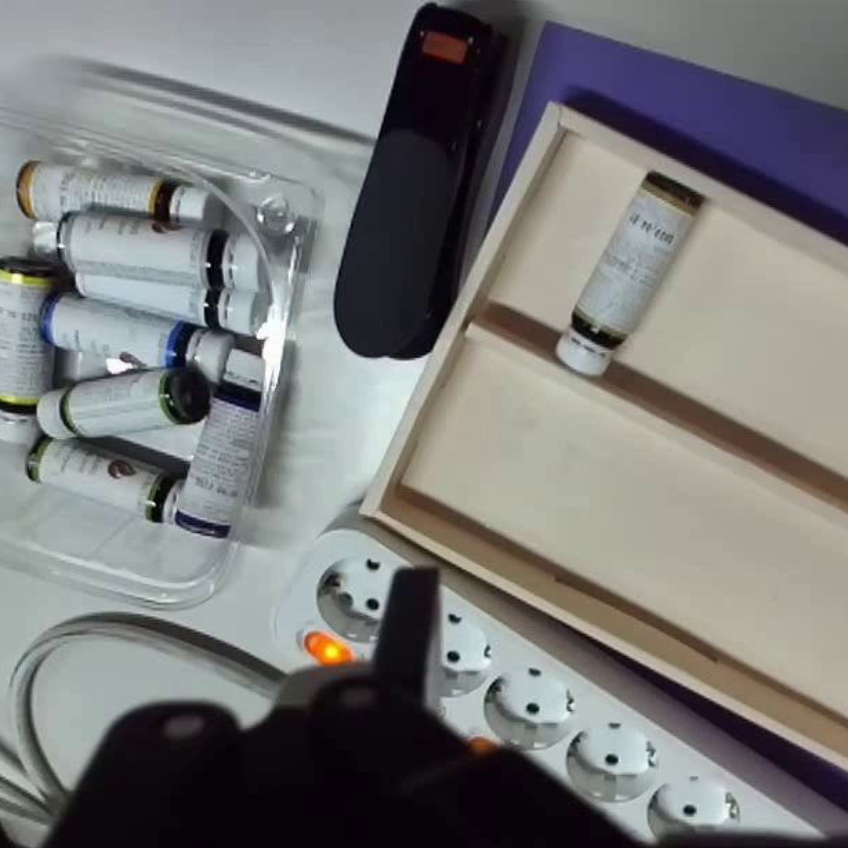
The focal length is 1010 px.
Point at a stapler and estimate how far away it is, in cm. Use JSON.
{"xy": [417, 194], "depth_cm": 35.6}
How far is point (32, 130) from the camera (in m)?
0.420
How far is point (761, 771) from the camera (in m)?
0.439
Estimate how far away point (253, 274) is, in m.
0.393
